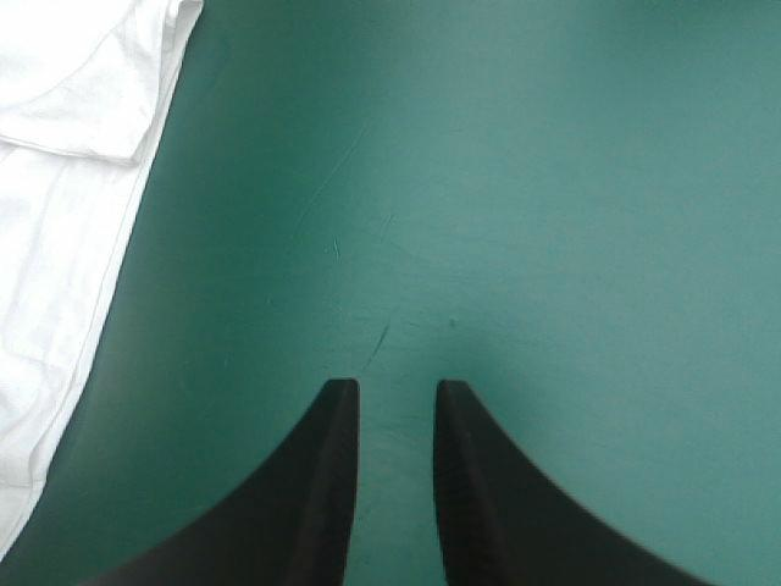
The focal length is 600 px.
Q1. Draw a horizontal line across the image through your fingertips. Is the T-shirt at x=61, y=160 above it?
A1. Yes

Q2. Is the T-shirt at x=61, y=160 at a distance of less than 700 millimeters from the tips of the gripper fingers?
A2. Yes

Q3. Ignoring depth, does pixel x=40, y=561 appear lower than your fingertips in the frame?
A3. Yes

